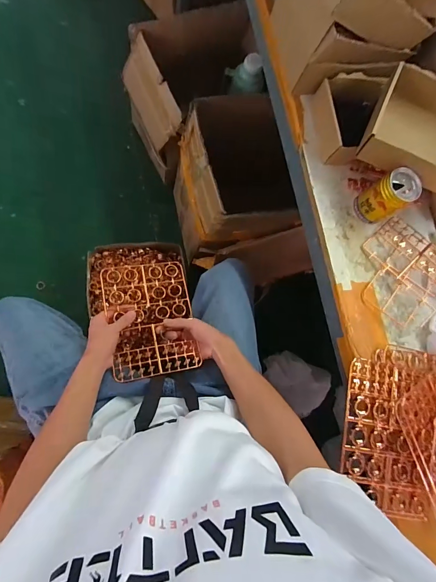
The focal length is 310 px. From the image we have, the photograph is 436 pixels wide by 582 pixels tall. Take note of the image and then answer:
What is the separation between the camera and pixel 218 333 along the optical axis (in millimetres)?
597

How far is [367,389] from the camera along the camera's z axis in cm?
51.2

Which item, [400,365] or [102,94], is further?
[102,94]

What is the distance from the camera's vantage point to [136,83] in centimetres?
97.1

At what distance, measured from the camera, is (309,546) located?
0.222m

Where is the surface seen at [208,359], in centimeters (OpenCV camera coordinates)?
(-2.0, 13.5, 60.1)

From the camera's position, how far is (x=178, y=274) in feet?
2.127

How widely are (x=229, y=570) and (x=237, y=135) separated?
77.0 centimetres

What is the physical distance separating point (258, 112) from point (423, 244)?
43.8 cm

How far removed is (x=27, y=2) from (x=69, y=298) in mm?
1251

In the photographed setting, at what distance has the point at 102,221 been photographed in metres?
1.123

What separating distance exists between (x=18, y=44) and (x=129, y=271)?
1.372 m

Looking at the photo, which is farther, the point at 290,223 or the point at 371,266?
the point at 290,223

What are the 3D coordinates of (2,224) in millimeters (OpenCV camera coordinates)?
(-741, -228, 1050)

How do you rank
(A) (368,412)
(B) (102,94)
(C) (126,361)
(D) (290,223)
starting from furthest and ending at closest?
(B) (102,94) > (D) (290,223) > (C) (126,361) > (A) (368,412)

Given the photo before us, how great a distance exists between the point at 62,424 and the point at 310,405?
863 millimetres

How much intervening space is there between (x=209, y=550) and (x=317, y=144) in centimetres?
63.2

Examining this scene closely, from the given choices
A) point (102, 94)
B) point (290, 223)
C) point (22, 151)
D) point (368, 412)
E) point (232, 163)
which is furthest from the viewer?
point (102, 94)

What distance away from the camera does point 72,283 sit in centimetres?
108.4

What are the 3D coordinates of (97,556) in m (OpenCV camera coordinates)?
(-0.089, 0.195, 0.218)

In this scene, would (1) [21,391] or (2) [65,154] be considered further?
(2) [65,154]

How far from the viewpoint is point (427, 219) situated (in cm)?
63.0

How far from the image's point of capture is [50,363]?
549 millimetres
